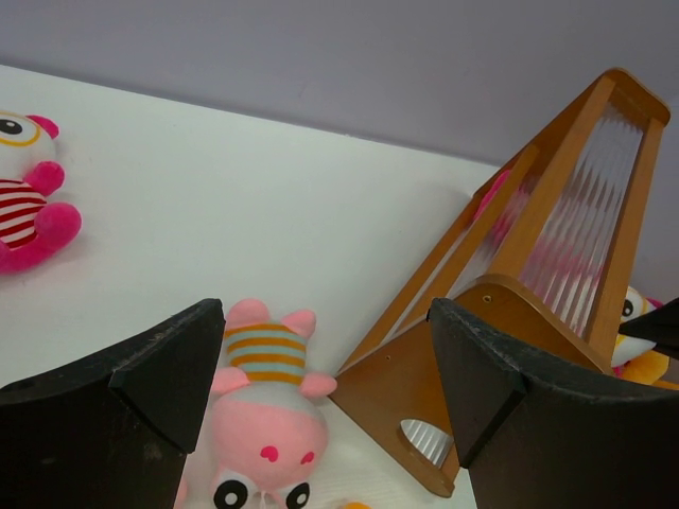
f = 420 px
Q1. Give me the depth of pixel [321, 405]. Use cm.
A1. 48.3 cm

Q2. Give me the depth of pixel [32, 253]. Use cm.
A2. 40.5 cm

Q3. Give me the depth of pixel [627, 142]. Use cm.
A3. 49.6 cm

Q4. Give me the depth of pixel [373, 77]. Use cm.
A4. 63.6 cm

Q5. Give me the depth of pixel [52, 198]. Use cm.
A5. 46.9 cm

